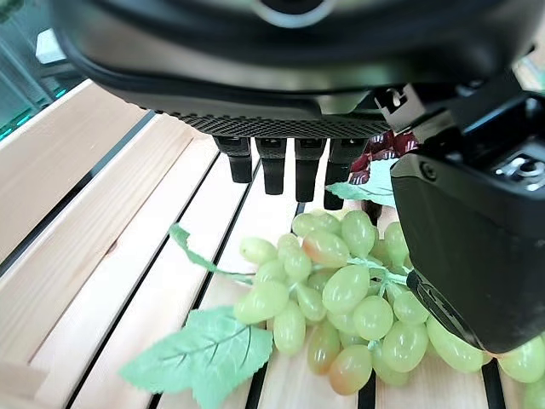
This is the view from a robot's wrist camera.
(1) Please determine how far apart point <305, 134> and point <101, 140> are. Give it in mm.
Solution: ~309 mm
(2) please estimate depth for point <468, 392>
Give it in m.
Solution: Depth: 0.143 m.
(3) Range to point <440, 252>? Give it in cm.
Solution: The depth is 7.0 cm.
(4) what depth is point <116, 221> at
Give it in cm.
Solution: Roughly 30.3 cm.
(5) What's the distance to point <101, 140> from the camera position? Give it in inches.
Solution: 11.7 in from the camera.
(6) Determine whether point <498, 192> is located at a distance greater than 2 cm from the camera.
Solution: yes
